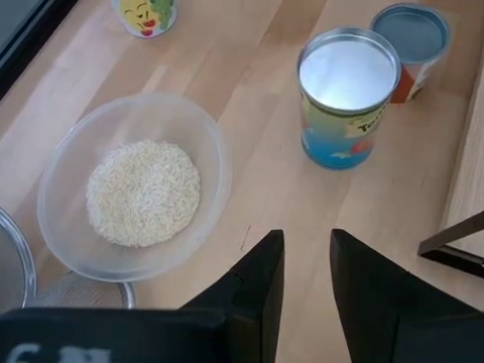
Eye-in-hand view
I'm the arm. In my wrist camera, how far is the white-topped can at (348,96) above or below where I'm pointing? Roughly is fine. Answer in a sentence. It's 4 centimetres up.
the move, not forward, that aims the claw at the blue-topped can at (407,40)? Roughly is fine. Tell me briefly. 10 centimetres right and 8 centimetres up, then it's aligned.
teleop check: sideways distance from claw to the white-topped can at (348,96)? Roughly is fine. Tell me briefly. 4 centimetres right.
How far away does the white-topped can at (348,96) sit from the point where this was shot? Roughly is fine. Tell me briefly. About 21 centimetres from the camera.
